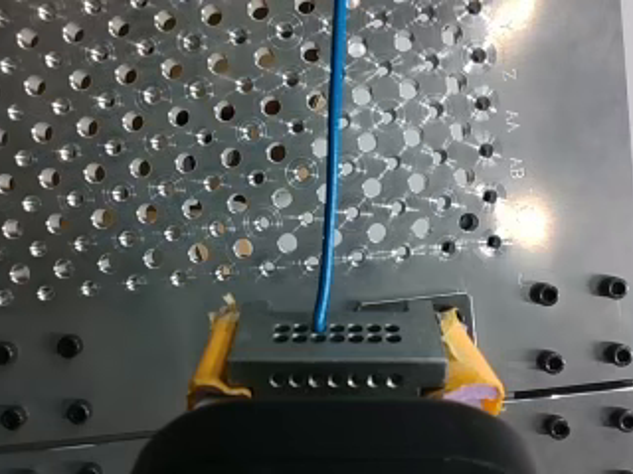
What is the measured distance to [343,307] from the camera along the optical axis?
263 mm

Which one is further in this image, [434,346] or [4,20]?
[4,20]

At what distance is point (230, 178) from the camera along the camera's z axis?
262 mm

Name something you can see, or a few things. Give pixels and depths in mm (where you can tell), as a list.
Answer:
- cable [329,178]
- dark grey connector [339,360]: 108 mm

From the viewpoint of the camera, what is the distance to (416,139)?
258 mm

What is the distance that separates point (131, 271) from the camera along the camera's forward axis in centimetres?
26.6

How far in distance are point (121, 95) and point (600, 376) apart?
0.243 meters

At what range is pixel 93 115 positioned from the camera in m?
0.262

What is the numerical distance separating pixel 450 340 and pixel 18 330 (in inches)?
8.63

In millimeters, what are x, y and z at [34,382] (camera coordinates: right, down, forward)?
(-127, 66, 270)

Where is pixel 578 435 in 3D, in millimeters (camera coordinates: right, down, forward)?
(117, 89, 264)

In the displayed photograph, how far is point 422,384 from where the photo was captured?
4.28 inches

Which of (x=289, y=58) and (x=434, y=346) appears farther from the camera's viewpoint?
(x=289, y=58)

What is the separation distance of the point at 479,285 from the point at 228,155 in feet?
0.409

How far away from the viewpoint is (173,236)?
0.870 feet

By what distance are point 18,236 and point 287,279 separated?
4.74 inches

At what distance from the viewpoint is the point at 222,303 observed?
0.871 ft
